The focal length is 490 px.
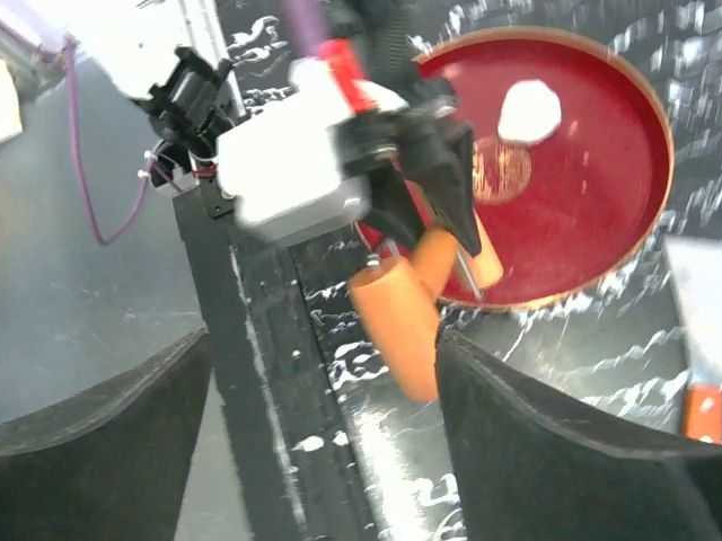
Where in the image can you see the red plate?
[583, 225]

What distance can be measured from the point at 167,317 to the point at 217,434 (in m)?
0.149

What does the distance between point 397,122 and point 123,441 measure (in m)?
0.163

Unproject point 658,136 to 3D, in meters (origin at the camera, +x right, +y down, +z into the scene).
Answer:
(0.271, -0.122, 0.464)

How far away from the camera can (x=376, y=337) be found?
0.207 meters

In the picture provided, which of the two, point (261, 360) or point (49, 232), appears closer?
point (261, 360)

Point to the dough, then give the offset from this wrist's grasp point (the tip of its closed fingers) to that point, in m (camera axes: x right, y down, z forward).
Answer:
(529,111), offset (0.186, -0.179, 0.355)

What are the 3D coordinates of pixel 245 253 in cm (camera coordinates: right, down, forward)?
(-13.3, -2.0, 55.4)

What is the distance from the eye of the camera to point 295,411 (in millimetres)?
485

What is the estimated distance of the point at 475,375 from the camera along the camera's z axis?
4.30 inches

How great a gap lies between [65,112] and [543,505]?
83.1cm

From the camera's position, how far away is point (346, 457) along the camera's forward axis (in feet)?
1.512

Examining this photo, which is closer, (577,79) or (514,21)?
(577,79)

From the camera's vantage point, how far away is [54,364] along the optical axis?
1.876ft

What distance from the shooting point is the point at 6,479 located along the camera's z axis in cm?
5.1

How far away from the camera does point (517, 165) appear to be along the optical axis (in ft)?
1.651

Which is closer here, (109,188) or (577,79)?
(577,79)

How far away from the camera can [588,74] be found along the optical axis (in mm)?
505

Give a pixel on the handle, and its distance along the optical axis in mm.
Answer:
(408, 328), 202 mm

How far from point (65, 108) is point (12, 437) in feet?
2.633
